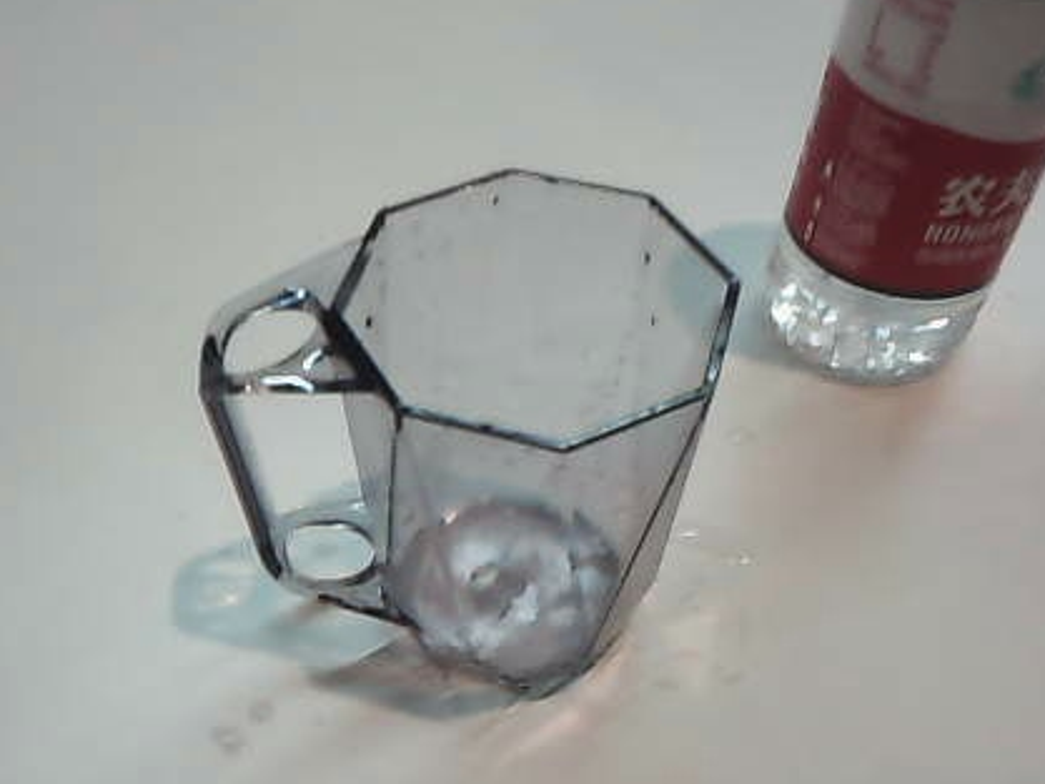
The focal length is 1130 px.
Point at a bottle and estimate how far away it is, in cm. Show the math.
Position in the image: (946, 151)
Edges: (824, 70), (1044, 174)
Apparent size = sqrt((1044 - 824)^2 + (174 - 70)^2) = 243 px
Actual size ≈ 6.4 cm
Distance from the camera = focal length * actual size / apparent size = 1130 * 6.4 / 243 = 29.8 cm
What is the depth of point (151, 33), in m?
0.483
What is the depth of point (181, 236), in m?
0.400
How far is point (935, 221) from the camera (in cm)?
30.7
